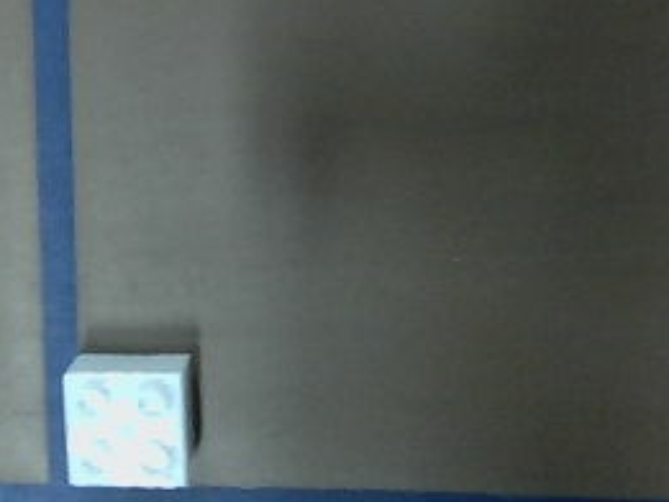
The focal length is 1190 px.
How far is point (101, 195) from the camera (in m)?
0.332
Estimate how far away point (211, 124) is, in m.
0.327
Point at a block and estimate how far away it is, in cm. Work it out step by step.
Pixel: (126, 403)
Opposite edges: (128, 354), (128, 485)
Span in the image = 485 - 354 = 131 px
Physical span ≈ 3.6 cm
Distance from the camera = focal length × physical span / span in the image = 1190 × 3.6 / 131 = 32.7 cm
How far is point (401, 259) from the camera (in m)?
0.330
